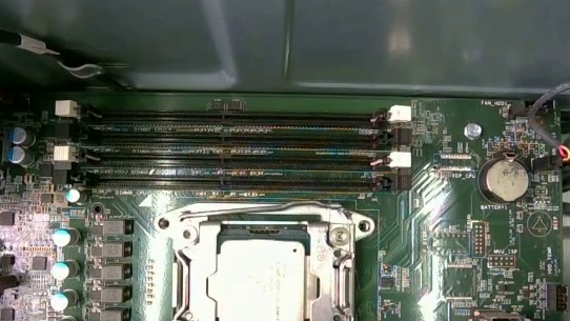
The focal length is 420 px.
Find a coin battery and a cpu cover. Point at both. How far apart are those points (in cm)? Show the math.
Coin battery: at (503, 177), depth ~ 19.2 cm
Cpu cover: at (343, 263), depth ~ 19.0 cm
Gap in the image plane ~ 8.5 cm
Depth gap = 19.2 - 19.0 = 0.2 cm
Straight-line distance = sqrt(gap in the image plane**2 + depth gap**2) = sqrt(8.5**2 + 0.2**2) = 8.5 cm
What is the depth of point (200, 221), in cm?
19.4
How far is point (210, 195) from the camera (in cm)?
19.6
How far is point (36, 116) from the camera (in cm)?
19.8
